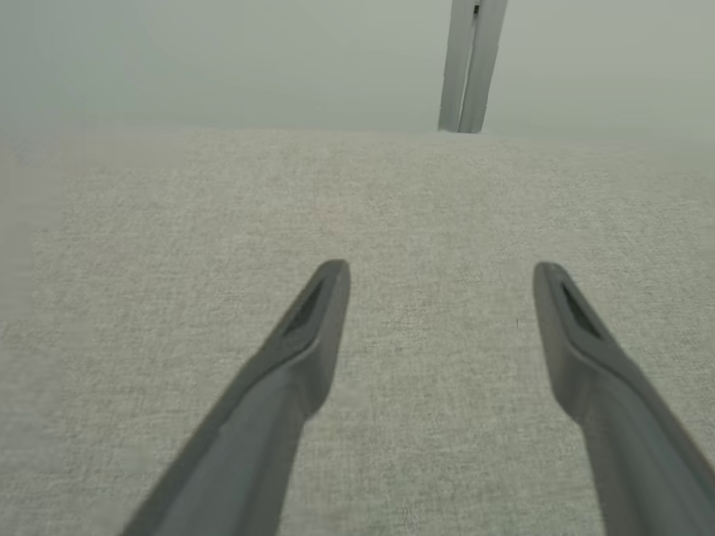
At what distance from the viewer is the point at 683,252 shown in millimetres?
274

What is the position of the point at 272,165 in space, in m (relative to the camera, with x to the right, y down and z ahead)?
(-0.062, -0.077, 0.355)

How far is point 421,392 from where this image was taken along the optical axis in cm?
20.4

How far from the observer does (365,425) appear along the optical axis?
194mm

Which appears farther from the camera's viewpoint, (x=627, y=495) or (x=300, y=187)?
(x=300, y=187)

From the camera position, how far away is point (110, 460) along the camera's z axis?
188 millimetres

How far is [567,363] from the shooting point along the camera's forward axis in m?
0.077

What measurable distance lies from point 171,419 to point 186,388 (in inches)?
0.57

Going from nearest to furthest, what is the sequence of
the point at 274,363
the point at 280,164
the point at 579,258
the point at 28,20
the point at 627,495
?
the point at 627,495
the point at 274,363
the point at 579,258
the point at 280,164
the point at 28,20

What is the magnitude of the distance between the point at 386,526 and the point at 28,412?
0.491 feet

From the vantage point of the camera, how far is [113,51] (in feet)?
2.177

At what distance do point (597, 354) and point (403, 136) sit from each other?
1.226ft

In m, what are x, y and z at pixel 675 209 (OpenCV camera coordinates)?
(0.239, -0.044, 0.314)

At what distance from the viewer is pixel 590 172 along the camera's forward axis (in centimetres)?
36.3

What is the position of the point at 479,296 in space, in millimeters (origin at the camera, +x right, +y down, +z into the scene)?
(67, 16, 245)

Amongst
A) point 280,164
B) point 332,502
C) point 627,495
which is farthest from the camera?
point 280,164

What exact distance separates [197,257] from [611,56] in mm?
692

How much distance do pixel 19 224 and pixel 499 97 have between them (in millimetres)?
635

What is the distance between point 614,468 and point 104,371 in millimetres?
212

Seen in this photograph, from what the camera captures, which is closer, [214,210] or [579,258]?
[579,258]

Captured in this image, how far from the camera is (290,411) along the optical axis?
0.077m

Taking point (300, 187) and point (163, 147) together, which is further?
point (163, 147)

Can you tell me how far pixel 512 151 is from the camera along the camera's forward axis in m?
0.398
